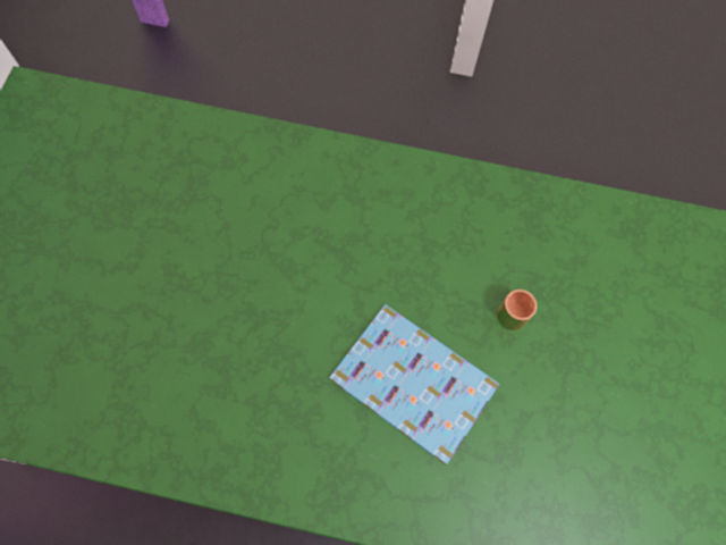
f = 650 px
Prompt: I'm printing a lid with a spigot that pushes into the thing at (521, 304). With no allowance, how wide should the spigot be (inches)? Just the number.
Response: 1.8

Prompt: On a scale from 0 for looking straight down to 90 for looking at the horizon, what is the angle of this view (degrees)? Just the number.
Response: 22

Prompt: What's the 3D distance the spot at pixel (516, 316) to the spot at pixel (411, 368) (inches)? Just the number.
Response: 8.0

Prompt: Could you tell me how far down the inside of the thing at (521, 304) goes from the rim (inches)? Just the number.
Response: 2.2

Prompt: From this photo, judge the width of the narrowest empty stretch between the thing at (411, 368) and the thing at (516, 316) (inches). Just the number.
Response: 3.5

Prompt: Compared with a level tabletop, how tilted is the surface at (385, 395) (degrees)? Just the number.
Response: 0

